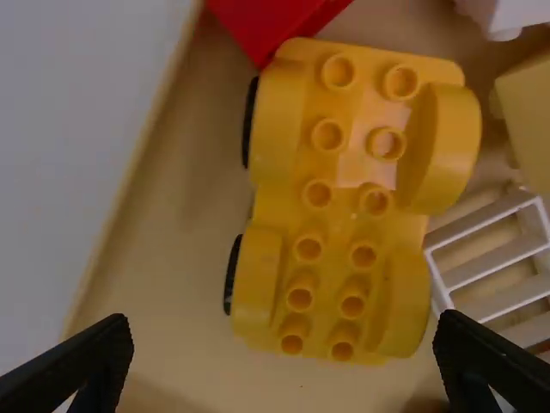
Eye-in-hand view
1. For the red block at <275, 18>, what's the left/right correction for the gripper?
Something like 2 mm left.
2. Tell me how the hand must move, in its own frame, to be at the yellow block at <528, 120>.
Shift 65 mm right, 55 mm up and 20 mm forward.
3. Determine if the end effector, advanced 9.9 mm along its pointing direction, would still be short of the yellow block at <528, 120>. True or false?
true
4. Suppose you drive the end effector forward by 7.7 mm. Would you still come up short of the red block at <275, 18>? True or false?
true
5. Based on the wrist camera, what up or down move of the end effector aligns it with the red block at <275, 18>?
78 mm up relative to the gripper axis.
